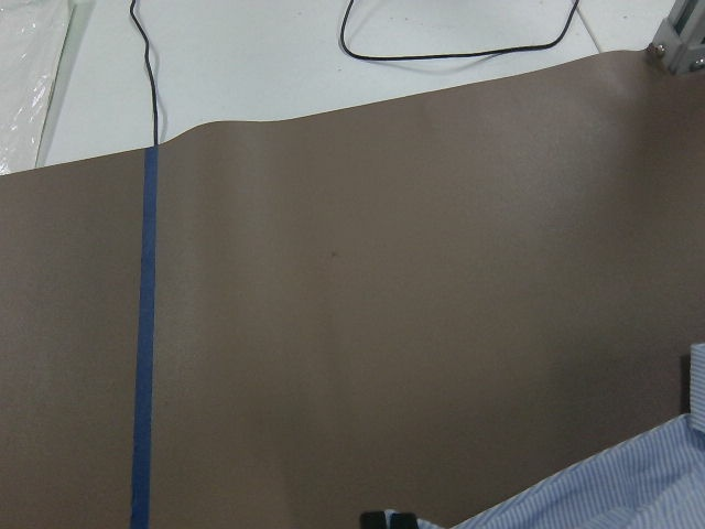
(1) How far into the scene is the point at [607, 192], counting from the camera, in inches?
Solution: 13 inches.
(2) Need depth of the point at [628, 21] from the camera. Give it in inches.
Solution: 21 inches.
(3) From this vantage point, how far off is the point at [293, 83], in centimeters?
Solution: 54 centimeters.
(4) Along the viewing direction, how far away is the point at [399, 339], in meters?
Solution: 0.29 meters.
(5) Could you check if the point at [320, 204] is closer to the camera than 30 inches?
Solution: Yes.
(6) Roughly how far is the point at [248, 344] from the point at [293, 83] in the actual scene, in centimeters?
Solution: 33 centimeters.
